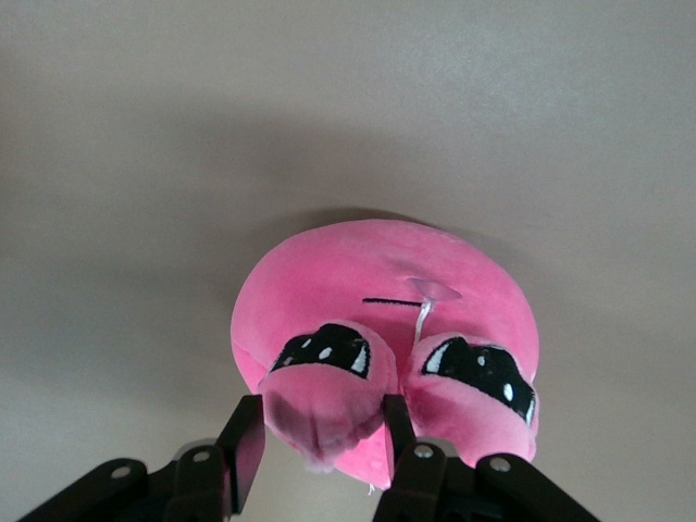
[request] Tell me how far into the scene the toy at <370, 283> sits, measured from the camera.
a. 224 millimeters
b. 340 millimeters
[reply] a
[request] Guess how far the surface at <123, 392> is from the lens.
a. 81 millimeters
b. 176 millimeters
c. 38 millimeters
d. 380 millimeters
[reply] d
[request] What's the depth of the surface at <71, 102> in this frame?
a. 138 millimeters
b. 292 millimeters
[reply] b
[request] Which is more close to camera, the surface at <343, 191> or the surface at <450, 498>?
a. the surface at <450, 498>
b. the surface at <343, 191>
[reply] a
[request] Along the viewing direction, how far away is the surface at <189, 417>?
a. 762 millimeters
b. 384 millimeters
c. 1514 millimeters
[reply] b
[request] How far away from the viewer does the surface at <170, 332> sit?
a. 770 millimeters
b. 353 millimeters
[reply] b
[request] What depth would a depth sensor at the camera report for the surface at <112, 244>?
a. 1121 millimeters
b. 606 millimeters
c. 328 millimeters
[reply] c
